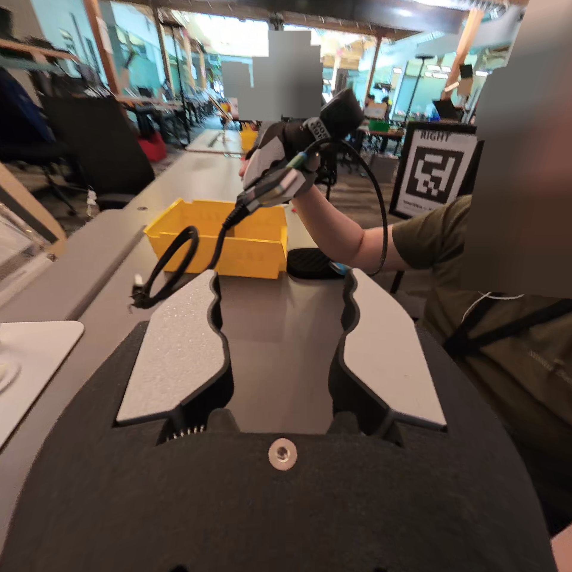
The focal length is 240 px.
the surface at (218,347) vs the surface at (215,158), which is further away

the surface at (215,158)

the surface at (195,322) vs the surface at (484,34), which is further away

the surface at (484,34)

the surface at (466,22) vs the surface at (231,259), which is further away

the surface at (466,22)

Tell me the distance from the viewpoint to the surface at (27,5). Answer in cm.

482 centimetres

